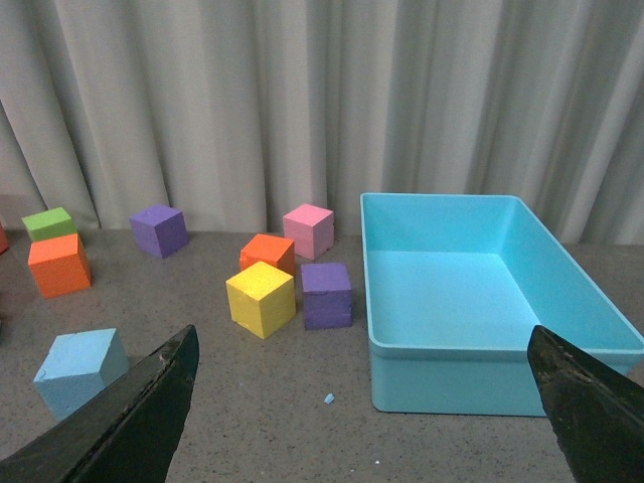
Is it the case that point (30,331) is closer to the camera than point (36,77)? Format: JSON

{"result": true}

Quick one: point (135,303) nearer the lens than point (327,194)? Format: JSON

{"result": true}

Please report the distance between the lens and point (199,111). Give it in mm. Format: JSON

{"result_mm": 619}

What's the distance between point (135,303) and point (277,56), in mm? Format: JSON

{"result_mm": 411}

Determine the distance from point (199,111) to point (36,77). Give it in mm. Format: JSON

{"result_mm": 240}

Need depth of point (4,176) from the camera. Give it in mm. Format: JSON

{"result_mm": 677}

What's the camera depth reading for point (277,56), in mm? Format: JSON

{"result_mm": 595}

